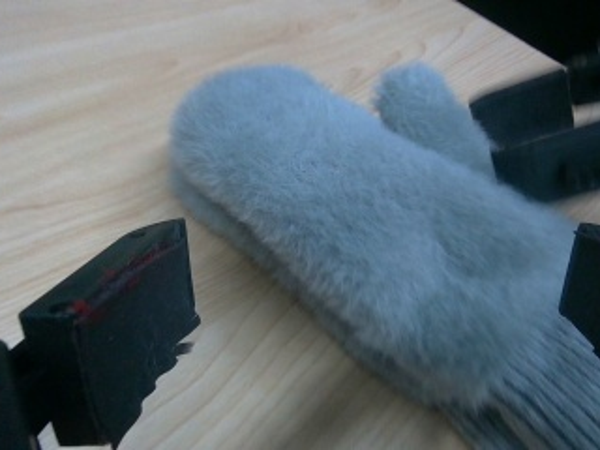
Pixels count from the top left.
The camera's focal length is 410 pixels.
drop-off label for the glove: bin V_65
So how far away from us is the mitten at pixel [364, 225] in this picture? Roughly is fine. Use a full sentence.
In this image, the depth of the mitten at pixel [364, 225] is roughly 5 in.
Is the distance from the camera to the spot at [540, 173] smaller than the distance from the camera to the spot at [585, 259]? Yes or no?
No.
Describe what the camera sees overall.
A fuzzy grey-blue mitten with a ribbed cuff lies on a light wood-grain surface. Black gripper parts show at the left and right edges, and one on the left has reddish marks. The top right corner is dark.
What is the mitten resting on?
The mitten is on a light wood-grain surface.
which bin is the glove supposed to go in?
bin V_65
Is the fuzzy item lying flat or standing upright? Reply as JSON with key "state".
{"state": "lying flat"}
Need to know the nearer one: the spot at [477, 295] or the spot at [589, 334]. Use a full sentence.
Of the spot at [589, 334] and the spot at [477, 295], the one nearer the lens is the spot at [589, 334].
